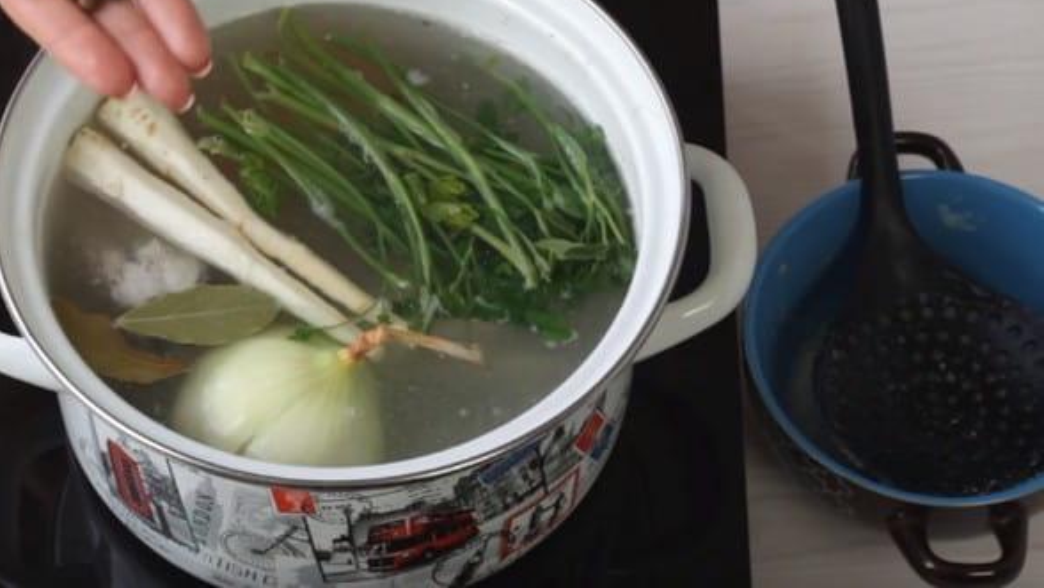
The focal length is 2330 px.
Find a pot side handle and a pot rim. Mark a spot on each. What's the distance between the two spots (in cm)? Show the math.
Pot side handle: pixel (721, 254), depth ≈ 85.9 cm
Pot rim: pixel (402, 466), depth ≈ 78.1 cm
Gap across the image ≈ 13.8 cm
Depth gap = 85.9 - 78.1 = 7.8 cm
Distance = sqrt(gap across the image^2 + depth gap^2) = sqrt(13.8^2 + 7.8^2) = 15.9 cm
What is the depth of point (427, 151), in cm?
93.4
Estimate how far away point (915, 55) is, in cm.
106.9
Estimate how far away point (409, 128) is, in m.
0.94
